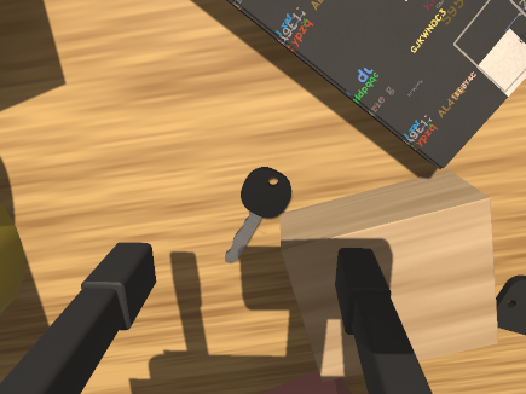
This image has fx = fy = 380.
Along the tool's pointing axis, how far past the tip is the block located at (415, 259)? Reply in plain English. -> Counting only the direction the gripper points, the block located at (415, 259) is ahead of the jaw tips by 10 mm.
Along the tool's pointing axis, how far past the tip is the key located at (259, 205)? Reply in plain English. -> Counting only the direction the gripper points, the key located at (259, 205) is ahead of the jaw tips by 38 mm.
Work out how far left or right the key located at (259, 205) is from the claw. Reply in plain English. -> Measured sideways from the fingers, the position of the key located at (259, 205) is 2 mm right.
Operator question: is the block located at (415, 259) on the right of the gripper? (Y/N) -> Y.
